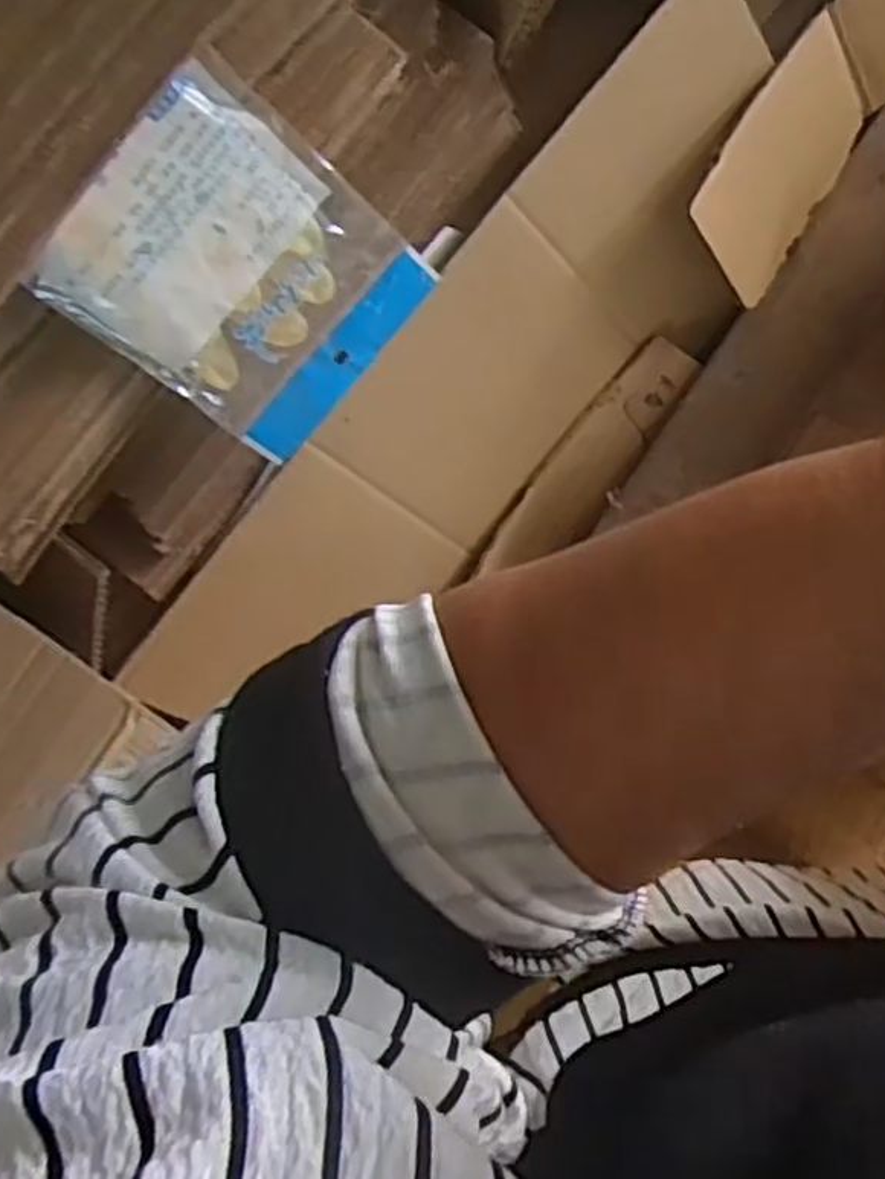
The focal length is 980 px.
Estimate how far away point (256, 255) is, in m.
0.495
